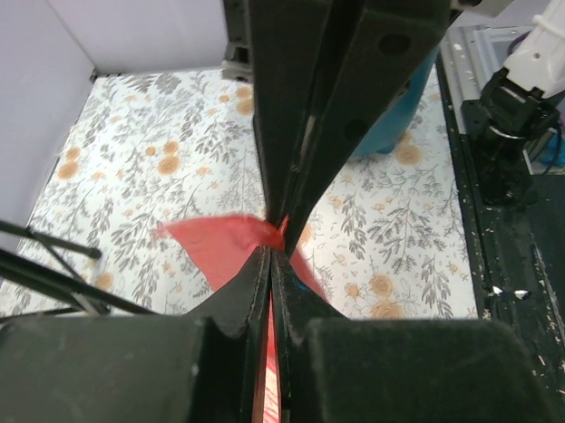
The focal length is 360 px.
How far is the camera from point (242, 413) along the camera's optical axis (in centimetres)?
6.0

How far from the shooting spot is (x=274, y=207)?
0.14 m

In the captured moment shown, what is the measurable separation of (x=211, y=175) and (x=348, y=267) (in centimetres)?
27.5

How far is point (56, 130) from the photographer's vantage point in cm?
69.7

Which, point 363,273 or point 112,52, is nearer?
point 363,273

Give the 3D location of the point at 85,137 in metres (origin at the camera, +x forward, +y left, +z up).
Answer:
(0.690, 0.389, 0.147)

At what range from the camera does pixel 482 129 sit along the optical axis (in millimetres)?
545

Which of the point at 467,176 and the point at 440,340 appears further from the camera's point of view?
the point at 467,176

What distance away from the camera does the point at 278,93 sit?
0.11 m

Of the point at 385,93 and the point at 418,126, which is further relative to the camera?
the point at 418,126

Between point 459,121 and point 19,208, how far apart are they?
0.77m

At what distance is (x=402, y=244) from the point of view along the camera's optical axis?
0.50 metres

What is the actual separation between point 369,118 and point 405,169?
47.1 cm

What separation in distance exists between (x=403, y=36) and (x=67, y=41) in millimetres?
852

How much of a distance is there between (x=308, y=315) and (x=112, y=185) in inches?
24.68

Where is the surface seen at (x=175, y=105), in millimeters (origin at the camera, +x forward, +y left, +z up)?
(697, 211, 210)

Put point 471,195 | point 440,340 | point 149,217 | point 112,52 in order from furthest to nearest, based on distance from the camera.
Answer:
point 112,52 > point 149,217 > point 471,195 > point 440,340

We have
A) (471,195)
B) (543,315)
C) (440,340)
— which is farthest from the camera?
(471,195)

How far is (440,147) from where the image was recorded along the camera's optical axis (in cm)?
56.9

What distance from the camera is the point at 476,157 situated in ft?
1.79

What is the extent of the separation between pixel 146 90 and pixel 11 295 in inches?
17.87

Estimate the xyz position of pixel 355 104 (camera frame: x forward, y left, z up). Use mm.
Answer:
(112, -23, 33)

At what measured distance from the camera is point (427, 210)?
0.52 metres
